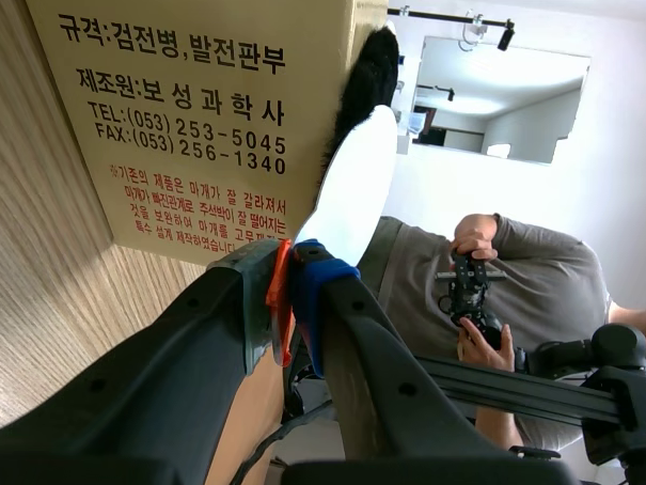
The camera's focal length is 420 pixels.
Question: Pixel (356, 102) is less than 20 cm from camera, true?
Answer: yep

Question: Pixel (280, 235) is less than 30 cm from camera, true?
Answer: yep

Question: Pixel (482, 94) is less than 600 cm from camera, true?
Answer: yep

